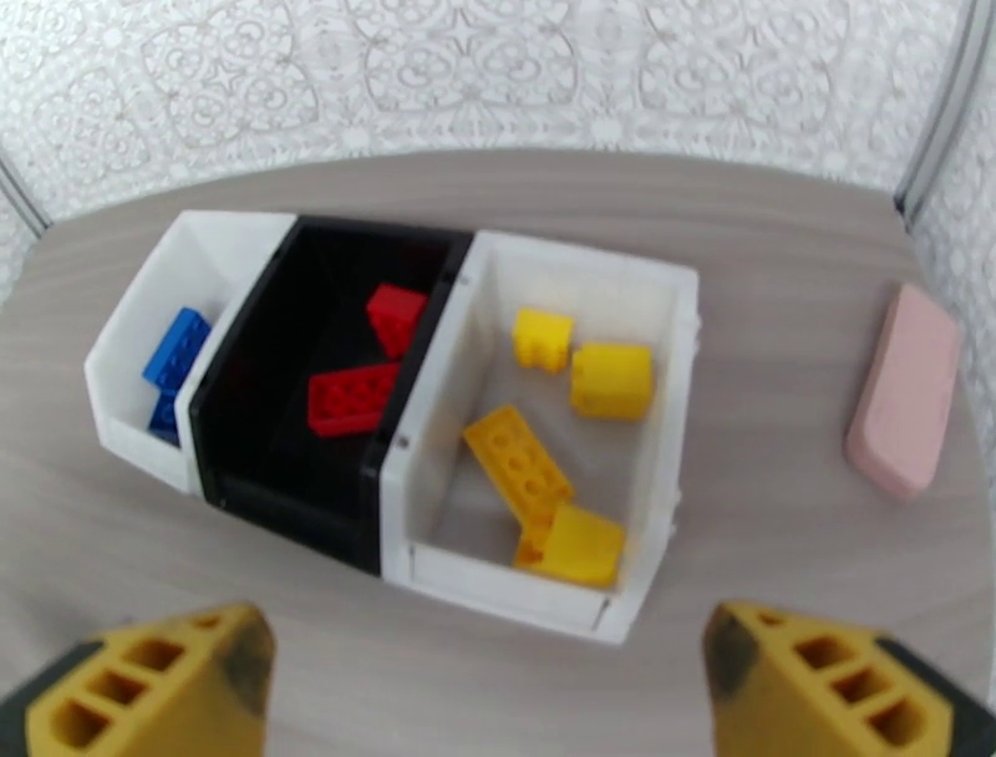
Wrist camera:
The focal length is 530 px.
In image coordinates, the red plastic brick near (x=347, y=400) lies on the following side of the gripper: left.
Which way the red plastic brick near (x=347, y=400) moves to reach the yellow brick near (x=540, y=335), left or right in the image: right.
The photo shows the yellow brick near (x=540, y=335), relative to the pink block near (x=894, y=442), on the left.
